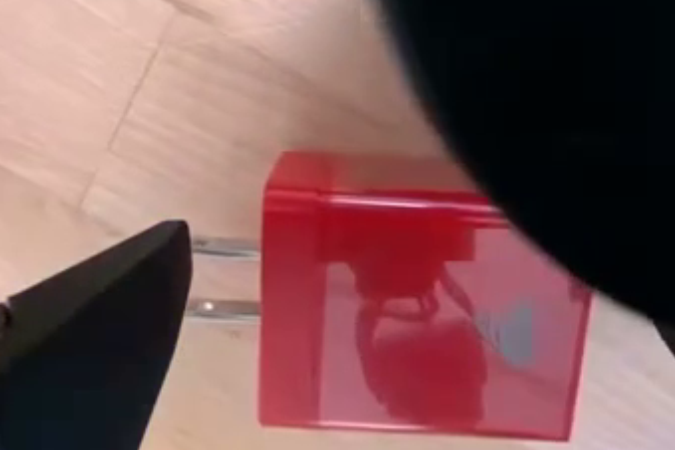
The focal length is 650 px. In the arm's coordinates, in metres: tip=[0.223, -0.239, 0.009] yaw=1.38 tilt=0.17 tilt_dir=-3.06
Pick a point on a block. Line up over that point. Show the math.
Block: pixel (419, 331)
Where the gripper would land: (418, 249)
Offset right in the image ≈ 0.001 m
Offset up in the image ≈ -0.013 m
Image right, in the arm's axes = (cos(yaw), sin(yaw)) = (cos(1.38), sin(1.38)) = (0.190, 0.982)
Image up, in the arm's axes = (-sin(yaw), cos(yaw)) = (-0.982, 0.190)
Move = offset right × image right + offset up × image up = 0.001 × (0.190, 0.982) + (-0.013) × (-0.982, 0.190) = (0.013, -0.001) m
Target = tip + move = (0.223, -0.239) + (0.013, -0.001) = (0.236, -0.240) m
Distance to move = √(0.013² + (-0.001)²) = 0.013 m
Lined up before moving (within 0.02 m)? 0.013 < 0.02, so yes
